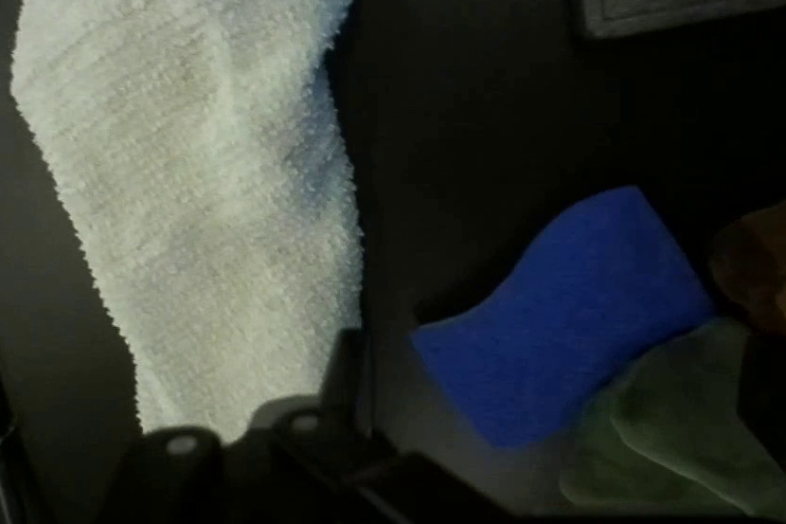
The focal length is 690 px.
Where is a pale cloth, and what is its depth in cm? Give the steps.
Position in the image: (196, 157)
Edges: (52, 175), (352, 176)
Apparent span = sqrt((352 - 52)^2 + (176 - 175)^2) = 300 px
Actual span ≈ 11.5 cm
Distance = focal length * actual span / apparent span = 690 * 11.5 / 300 = 26.4 cm
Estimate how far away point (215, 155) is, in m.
0.260
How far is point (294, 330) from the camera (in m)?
0.280
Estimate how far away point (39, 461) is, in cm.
34.5
